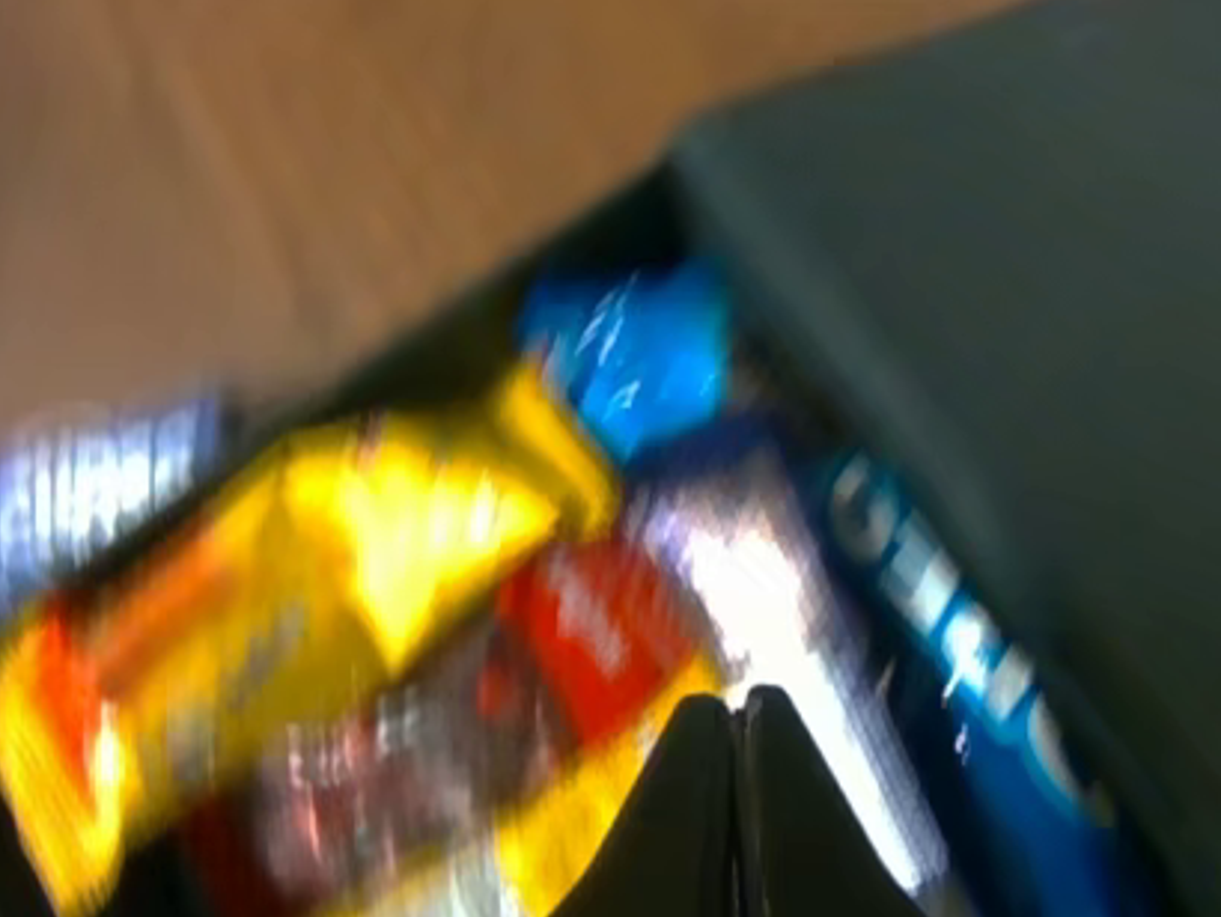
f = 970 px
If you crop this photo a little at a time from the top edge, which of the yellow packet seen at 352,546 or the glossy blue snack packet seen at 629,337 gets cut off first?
the glossy blue snack packet
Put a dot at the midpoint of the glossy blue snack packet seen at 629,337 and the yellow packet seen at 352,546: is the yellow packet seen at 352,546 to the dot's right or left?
left
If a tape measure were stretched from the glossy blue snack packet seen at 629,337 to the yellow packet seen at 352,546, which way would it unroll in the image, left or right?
left
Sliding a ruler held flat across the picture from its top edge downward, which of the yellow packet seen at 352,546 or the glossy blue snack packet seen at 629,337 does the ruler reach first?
the glossy blue snack packet
